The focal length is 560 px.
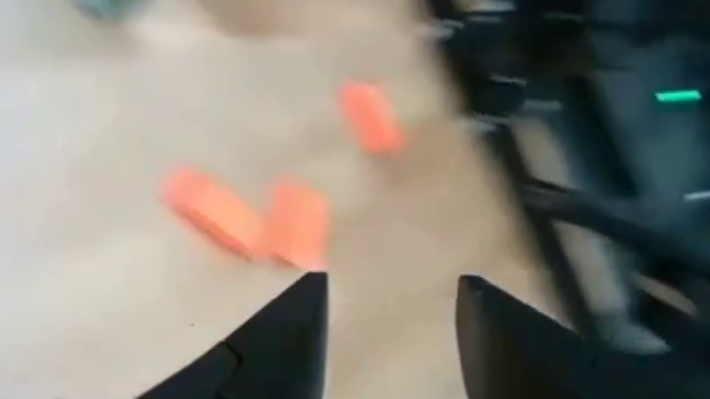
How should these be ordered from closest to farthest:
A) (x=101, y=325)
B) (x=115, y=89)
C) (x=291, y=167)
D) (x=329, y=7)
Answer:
(x=101, y=325) < (x=115, y=89) < (x=291, y=167) < (x=329, y=7)

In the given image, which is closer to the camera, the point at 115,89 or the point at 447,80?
the point at 115,89

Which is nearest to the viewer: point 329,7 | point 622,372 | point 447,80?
point 622,372

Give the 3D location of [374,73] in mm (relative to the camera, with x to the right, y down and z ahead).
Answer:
(16, -106, 473)

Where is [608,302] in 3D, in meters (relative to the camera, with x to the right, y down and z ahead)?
(0.282, 0.115, 0.631)

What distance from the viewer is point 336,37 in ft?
1.47

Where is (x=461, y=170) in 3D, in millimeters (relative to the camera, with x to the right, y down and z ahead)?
(100, -27, 535)

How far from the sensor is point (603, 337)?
61.9 cm

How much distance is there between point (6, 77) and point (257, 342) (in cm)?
23.6

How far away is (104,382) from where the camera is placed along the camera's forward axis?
0.783ft

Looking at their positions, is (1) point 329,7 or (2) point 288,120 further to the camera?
(1) point 329,7

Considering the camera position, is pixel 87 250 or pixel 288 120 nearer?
pixel 87 250

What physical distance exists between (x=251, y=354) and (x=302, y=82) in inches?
13.61

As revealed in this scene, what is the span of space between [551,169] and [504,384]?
566mm

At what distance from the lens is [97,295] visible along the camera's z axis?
0.25 meters

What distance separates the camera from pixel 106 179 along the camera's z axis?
0.876 ft

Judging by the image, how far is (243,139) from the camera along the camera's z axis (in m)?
0.34

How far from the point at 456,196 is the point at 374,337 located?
183 mm

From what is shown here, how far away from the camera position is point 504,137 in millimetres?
601

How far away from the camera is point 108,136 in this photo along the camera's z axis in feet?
0.90

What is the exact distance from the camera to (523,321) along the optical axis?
0.08m

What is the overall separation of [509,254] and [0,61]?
45.6cm

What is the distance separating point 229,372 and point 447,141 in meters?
0.48
